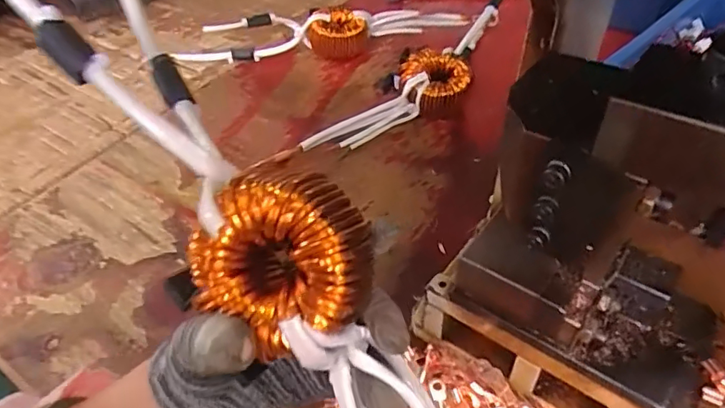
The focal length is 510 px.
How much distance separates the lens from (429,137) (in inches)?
21.87

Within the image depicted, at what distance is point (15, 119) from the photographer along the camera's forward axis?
631 mm

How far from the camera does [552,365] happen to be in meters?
0.314

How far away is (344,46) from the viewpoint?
2.156 ft

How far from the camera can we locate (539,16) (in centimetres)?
28.5

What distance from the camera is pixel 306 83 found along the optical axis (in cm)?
63.5

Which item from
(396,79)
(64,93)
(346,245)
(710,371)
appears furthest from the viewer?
(64,93)

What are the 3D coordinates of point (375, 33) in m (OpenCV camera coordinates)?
(0.016, -0.226, 0.677)

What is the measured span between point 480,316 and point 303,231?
172 millimetres

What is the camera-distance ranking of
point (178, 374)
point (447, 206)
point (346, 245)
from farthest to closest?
1. point (447, 206)
2. point (178, 374)
3. point (346, 245)

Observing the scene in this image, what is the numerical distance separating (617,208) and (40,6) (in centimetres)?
28.1

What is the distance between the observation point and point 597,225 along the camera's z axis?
23.7cm

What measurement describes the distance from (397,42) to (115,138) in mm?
377

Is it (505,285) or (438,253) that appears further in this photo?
(438,253)

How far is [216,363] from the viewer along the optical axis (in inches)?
7.87

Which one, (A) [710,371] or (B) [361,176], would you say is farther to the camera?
(B) [361,176]

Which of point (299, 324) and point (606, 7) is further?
point (606, 7)

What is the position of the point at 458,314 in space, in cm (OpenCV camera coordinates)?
(6.2, 7.2, 33.9)

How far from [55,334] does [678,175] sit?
0.430 metres

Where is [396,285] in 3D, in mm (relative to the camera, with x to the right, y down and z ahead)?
(27, 66, 415)

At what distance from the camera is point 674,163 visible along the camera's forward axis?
0.203m

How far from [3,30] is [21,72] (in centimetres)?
16.6

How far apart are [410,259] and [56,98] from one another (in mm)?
525
